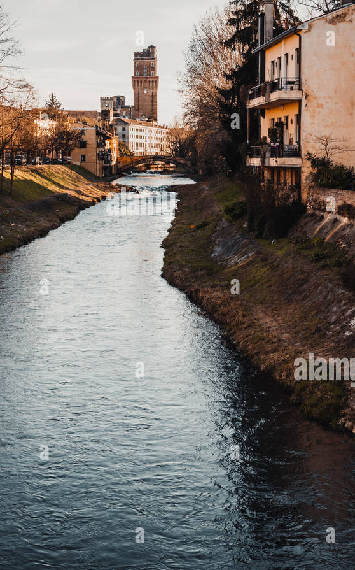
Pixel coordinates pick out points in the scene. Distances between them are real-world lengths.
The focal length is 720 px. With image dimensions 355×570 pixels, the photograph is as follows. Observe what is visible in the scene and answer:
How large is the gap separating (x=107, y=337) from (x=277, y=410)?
898 centimetres

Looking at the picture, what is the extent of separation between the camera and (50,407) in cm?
1982

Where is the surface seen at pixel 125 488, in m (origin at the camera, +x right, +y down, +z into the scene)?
(-1.11, 4.25, 15.33)

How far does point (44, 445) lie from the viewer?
17392 millimetres

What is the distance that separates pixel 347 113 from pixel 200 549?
27307mm

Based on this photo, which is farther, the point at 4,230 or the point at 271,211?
the point at 4,230

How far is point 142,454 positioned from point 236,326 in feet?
36.1

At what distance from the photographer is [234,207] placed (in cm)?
4595

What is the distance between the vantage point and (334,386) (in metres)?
19.7

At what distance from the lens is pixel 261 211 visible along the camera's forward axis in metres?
37.9

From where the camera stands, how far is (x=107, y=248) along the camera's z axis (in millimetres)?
50254

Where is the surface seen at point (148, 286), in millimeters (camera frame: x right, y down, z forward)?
(-1472, 89, 36351)

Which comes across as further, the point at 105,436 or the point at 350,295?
the point at 350,295

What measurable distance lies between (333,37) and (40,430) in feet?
84.5

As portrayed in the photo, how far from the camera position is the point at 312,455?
16873mm

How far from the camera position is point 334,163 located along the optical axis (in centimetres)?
3584

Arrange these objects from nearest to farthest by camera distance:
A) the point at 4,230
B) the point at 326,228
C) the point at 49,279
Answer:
the point at 326,228
the point at 49,279
the point at 4,230

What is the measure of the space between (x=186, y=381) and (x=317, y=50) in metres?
20.9

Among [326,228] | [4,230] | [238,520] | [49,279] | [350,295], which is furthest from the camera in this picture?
[4,230]

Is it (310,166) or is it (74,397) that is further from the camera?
(310,166)

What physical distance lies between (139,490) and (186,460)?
1.82 m

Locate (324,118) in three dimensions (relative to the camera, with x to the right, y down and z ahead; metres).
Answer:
(7.38, -8.35, 35.77)

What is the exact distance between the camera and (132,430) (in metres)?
18.4
